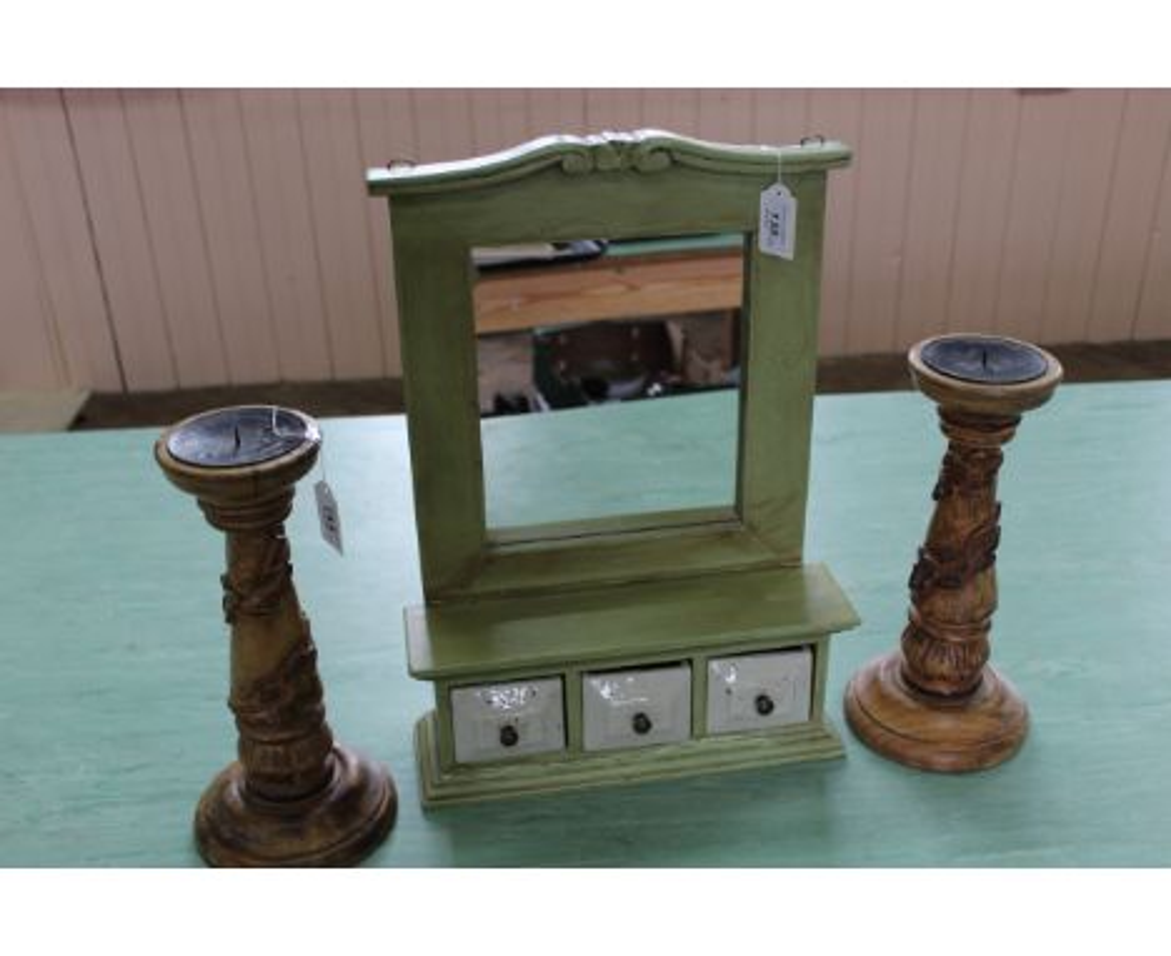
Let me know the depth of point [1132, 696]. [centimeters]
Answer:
141.0 centimeters
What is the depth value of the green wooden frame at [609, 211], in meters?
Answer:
1.241 meters
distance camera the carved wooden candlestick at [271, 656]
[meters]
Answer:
1.222 meters
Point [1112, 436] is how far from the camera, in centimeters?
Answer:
182.2 centimeters
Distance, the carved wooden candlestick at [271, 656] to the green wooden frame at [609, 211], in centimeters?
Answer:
37.7 centimeters
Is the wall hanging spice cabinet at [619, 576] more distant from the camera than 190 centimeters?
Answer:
No
